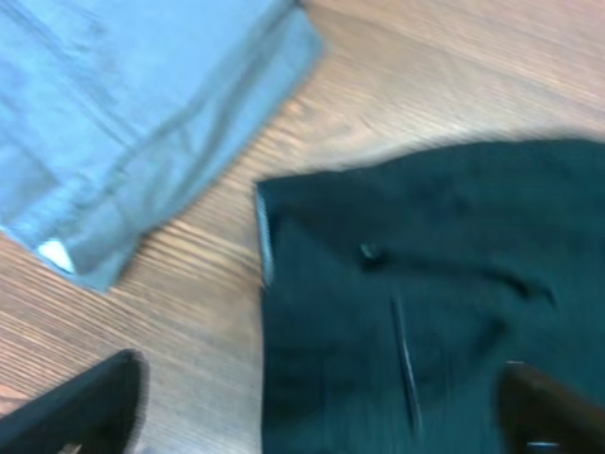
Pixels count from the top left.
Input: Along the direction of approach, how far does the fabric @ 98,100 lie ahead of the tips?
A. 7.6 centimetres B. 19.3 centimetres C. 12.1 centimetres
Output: B
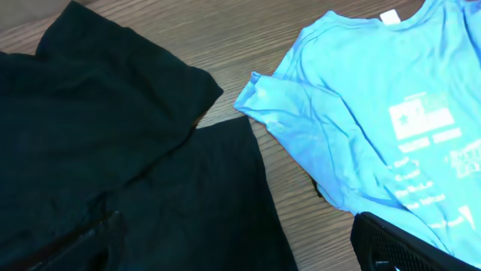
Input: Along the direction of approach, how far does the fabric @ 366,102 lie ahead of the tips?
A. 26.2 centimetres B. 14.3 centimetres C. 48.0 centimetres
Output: A
